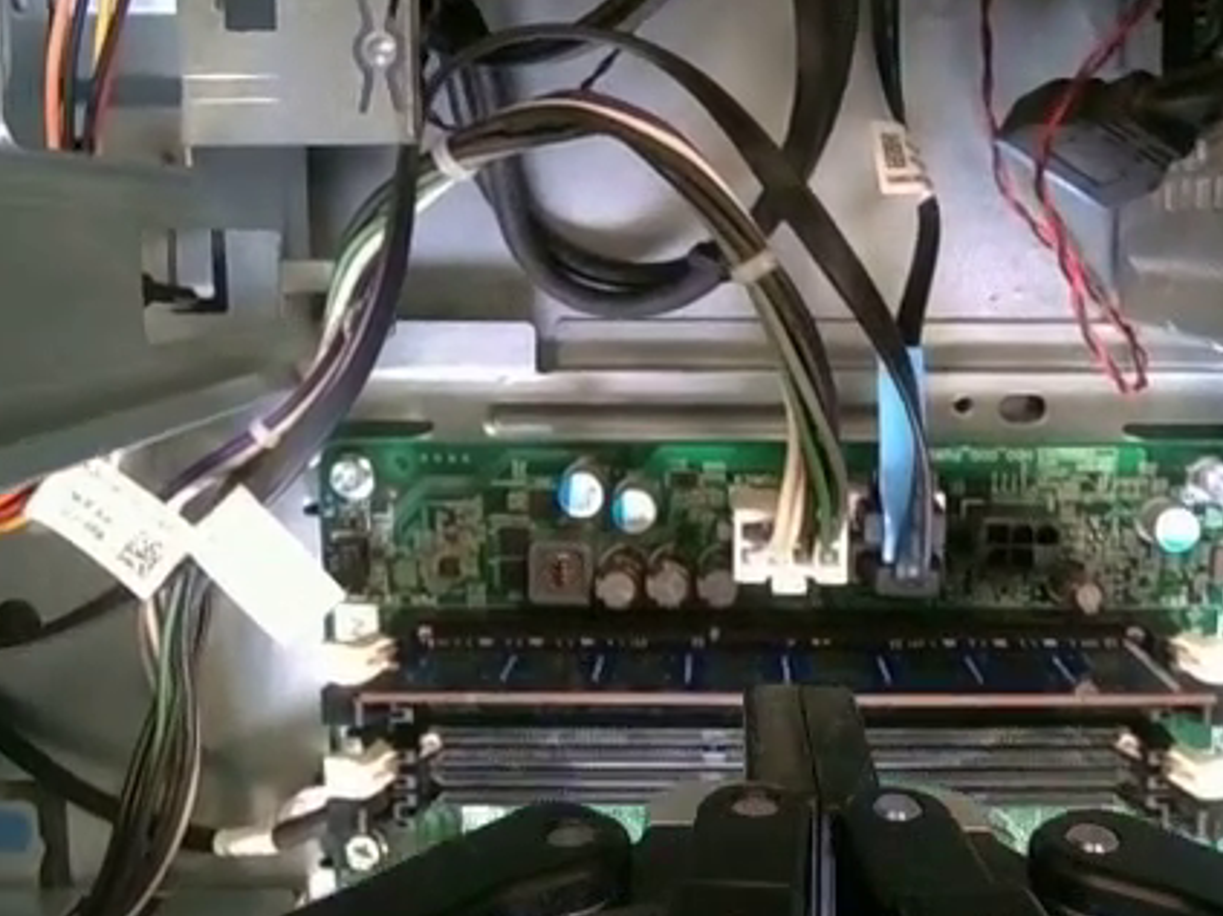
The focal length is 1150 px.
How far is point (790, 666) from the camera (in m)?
0.192
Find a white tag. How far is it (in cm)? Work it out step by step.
Location: (93, 507)
Edge pixels: (88, 556), (138, 486)
Span in pixels = sqrt((138 - 88)^2 + (556 - 486)^2) = 86 px
True span: about 1.3 cm
Depth = focal length * true span / span in pixels = 1150 * 1.3 / 86 = 17.4 cm
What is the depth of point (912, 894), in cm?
9.5
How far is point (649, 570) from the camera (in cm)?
20.2
